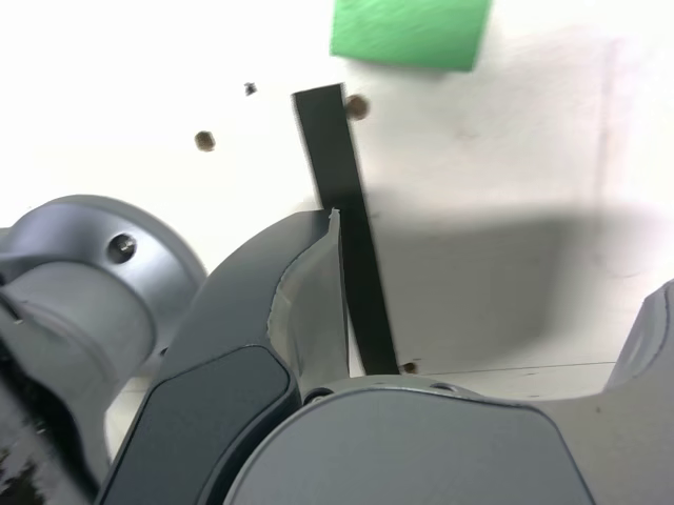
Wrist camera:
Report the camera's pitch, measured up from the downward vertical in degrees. 30
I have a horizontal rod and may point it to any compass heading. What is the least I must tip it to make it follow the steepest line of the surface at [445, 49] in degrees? 1
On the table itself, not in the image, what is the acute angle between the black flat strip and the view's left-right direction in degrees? 77
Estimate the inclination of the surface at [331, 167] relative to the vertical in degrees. 90
